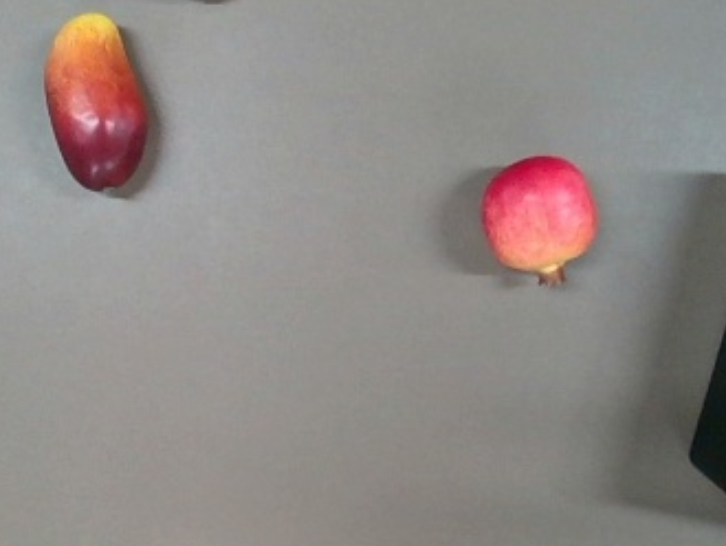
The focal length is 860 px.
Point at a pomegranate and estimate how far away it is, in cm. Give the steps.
Location: (537, 205)
Edges: (503, 263), (575, 166)
Size in pixels = sqrt((575 - 503)^2 + (263 - 166)^2) = 121 px
Actual size ≈ 7.8 cm
Depth = focal length * actual size / size in pixels = 860 * 7.8 / 121 = 55.4 cm
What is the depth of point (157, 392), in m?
0.665
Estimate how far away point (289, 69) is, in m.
0.623
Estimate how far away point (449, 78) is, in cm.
61.7
